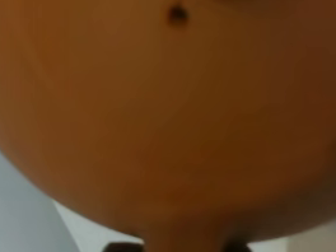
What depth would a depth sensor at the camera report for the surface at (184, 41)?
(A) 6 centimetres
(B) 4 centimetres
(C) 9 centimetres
(C) 9 centimetres
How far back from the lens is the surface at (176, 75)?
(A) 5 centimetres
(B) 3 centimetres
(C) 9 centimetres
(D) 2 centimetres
(C) 9 centimetres
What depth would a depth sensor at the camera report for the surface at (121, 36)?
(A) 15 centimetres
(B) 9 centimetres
(B) 9 centimetres
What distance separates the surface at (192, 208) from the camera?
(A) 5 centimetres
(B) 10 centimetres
(B) 10 centimetres
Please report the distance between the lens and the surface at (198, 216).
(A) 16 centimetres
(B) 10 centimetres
(B) 10 centimetres
